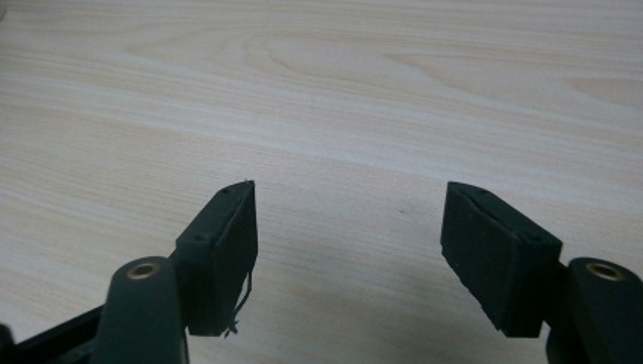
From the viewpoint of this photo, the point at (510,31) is 6.7 in away.
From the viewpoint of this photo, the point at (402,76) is 6.4 in away.
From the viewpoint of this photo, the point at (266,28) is 7.6 in away.
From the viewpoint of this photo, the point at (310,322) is 4.4 in away.
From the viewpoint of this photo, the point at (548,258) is 2.6 in away.
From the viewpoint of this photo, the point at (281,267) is 4.8 in away.
